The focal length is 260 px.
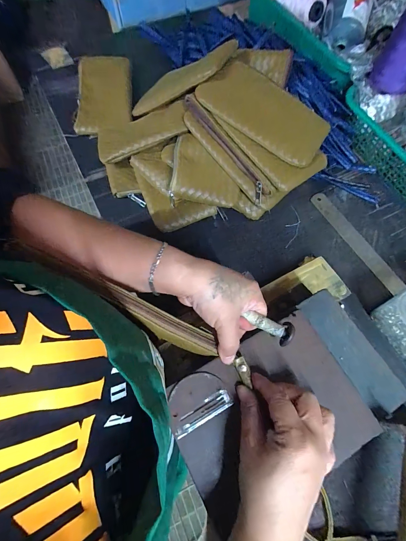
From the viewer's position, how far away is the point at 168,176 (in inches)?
17.66

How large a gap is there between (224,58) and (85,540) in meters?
0.566

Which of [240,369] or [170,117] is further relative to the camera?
[170,117]

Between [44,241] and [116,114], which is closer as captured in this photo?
[44,241]

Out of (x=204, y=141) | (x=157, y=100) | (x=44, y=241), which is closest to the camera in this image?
(x=44, y=241)

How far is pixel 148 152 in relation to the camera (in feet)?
1.511

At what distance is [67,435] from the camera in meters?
0.151

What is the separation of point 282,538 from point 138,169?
46.7cm

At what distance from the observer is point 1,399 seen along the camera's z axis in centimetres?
12.3

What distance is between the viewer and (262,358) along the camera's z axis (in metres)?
0.267

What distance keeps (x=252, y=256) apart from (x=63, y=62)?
0.627m

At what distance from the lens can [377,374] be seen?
28.6 centimetres

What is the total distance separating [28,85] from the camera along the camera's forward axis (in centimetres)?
166.2

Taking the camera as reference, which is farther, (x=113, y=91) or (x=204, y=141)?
(x=113, y=91)

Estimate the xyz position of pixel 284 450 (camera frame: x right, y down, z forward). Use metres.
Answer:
(0.059, 0.129, 0.189)

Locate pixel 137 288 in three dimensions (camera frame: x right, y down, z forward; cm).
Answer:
(-6.2, 1.7, 25.3)

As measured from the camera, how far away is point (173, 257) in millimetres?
235

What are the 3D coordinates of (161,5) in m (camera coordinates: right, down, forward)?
(-0.120, -0.769, 0.766)

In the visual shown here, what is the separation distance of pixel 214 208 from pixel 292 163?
5.43 inches

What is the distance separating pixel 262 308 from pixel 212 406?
4.18 inches

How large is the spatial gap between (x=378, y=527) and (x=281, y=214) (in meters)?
0.424

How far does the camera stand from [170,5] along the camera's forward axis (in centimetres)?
76.2

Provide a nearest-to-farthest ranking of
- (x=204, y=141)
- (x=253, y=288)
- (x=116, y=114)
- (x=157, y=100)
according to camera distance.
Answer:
(x=253, y=288), (x=204, y=141), (x=157, y=100), (x=116, y=114)
